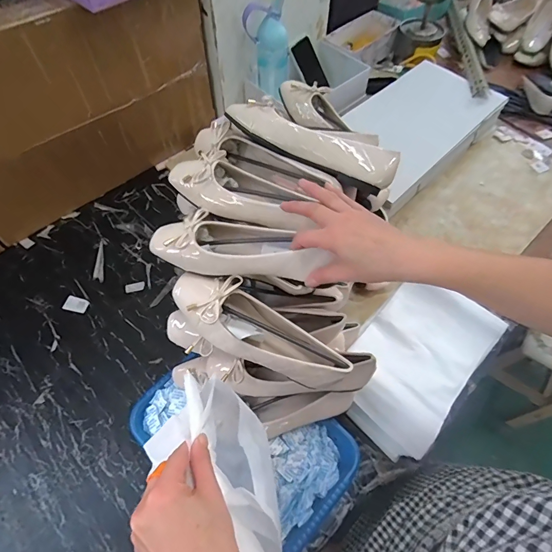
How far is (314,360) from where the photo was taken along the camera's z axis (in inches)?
19.87

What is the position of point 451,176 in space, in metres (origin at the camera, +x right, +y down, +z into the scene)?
(0.470, -0.267, 0.985)

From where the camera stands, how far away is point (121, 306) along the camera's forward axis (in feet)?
2.621

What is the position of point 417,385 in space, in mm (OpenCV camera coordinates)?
(257, 200, 672)

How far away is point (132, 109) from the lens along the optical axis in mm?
865

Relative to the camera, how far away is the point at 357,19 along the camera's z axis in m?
1.134

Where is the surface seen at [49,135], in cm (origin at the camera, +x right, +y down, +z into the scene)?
(-47.6, -29.4, 77.4)

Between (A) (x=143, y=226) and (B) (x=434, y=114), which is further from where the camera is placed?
(B) (x=434, y=114)

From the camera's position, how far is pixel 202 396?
1.298 ft

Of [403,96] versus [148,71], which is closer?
[148,71]

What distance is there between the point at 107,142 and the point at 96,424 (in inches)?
24.65

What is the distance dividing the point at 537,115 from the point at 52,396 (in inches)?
56.88

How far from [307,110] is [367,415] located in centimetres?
52.7

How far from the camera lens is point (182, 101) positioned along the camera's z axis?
0.936 m

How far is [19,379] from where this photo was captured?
28.22 inches

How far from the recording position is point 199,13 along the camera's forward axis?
803 millimetres

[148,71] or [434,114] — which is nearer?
[148,71]

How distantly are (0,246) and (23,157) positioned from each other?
0.717 ft

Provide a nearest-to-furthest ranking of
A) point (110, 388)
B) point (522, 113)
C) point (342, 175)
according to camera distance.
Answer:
1. point (342, 175)
2. point (110, 388)
3. point (522, 113)

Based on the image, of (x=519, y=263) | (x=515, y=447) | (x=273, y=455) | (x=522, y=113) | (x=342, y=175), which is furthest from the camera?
(x=515, y=447)

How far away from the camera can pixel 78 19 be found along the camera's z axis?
0.659 metres

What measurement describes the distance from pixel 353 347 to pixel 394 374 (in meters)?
0.089

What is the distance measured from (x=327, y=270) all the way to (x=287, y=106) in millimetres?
355
